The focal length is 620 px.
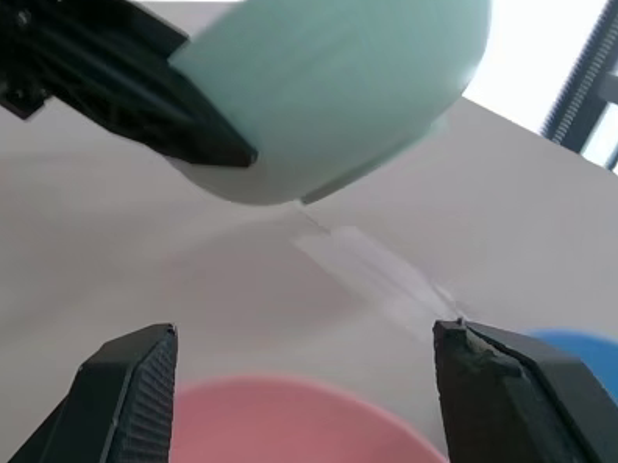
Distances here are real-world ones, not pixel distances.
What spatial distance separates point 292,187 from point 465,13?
0.206 feet

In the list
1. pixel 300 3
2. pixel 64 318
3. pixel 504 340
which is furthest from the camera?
pixel 64 318

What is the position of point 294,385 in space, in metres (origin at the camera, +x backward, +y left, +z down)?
(-0.211, 0.005, 0.054)

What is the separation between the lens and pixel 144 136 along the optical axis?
15.9 centimetres

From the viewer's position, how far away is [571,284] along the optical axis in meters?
0.453

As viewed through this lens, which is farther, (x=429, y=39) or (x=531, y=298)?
(x=531, y=298)

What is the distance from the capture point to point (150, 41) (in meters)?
0.160

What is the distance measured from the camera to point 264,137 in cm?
16.0

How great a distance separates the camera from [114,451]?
6.2 cm

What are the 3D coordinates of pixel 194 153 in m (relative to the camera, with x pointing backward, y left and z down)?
(-0.157, 0.029, -0.020)

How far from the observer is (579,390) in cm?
7.2

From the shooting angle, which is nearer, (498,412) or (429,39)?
(498,412)

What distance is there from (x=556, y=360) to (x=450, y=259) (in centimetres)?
36.2

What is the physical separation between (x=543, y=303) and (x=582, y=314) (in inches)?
1.06

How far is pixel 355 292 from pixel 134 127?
23.4 centimetres

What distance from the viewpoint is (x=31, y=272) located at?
0.298 metres

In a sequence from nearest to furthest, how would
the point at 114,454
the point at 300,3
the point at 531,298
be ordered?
the point at 114,454 < the point at 300,3 < the point at 531,298

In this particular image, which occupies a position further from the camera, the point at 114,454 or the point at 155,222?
the point at 155,222

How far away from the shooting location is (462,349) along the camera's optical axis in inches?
3.57

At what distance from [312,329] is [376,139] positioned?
0.595 feet

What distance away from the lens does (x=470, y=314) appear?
385mm

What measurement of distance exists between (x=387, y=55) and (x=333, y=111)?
18mm

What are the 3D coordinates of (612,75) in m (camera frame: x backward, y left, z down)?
(-0.977, -0.449, -0.230)
